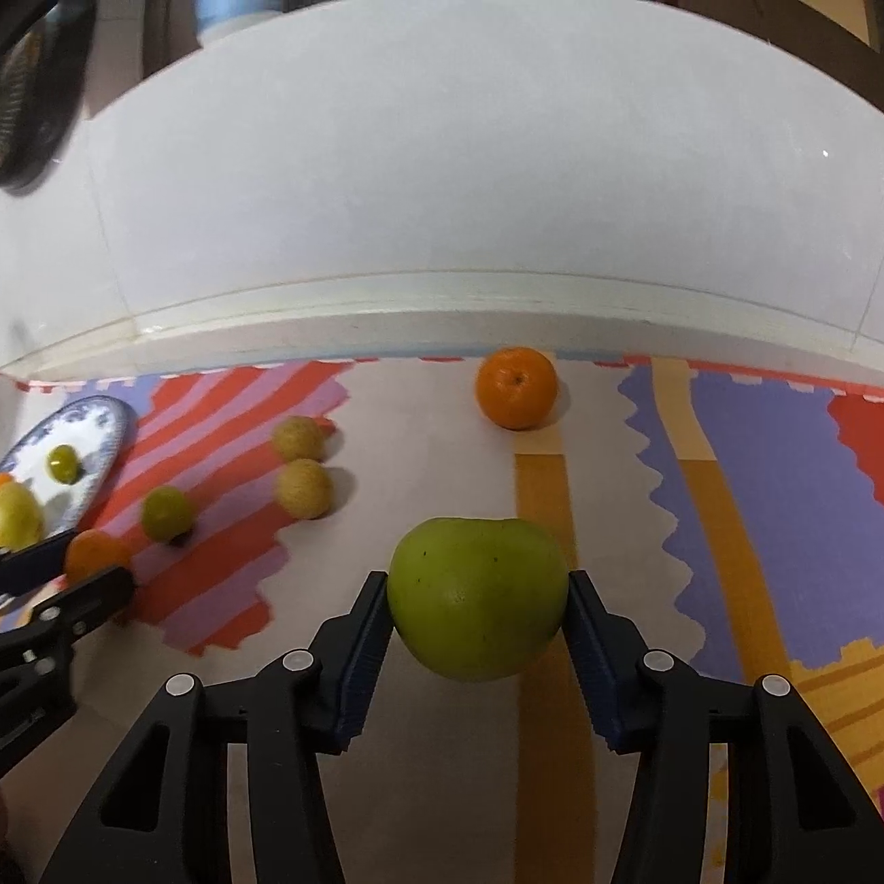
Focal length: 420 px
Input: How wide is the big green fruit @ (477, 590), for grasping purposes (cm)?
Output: 4.6 cm.
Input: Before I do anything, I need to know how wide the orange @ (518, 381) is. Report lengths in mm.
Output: 41 mm.
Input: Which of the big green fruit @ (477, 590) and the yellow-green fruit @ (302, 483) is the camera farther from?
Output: The yellow-green fruit.
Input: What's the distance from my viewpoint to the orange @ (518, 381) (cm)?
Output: 19.9 cm.
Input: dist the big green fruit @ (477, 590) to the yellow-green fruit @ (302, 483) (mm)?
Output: 107 mm.
